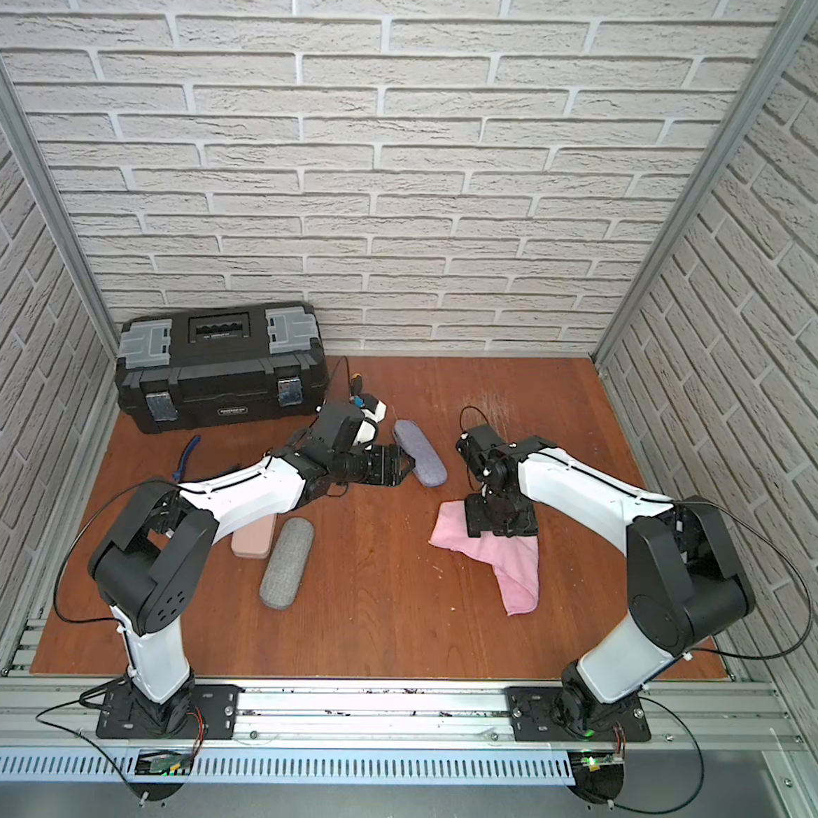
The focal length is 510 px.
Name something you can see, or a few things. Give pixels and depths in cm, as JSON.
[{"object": "grey felt eyeglass case", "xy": [288, 559], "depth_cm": 87.2}, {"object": "black plastic toolbox", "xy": [195, 371], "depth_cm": 97.2}]
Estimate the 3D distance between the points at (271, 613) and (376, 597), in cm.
18.0
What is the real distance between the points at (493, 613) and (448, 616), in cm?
7.8
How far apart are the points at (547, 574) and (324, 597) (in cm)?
39.8
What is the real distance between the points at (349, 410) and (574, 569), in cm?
52.4
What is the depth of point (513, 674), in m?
0.797
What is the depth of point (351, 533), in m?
0.943
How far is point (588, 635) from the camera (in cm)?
83.5
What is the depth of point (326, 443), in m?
0.715
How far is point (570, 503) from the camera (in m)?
0.585
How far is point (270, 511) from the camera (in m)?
0.629
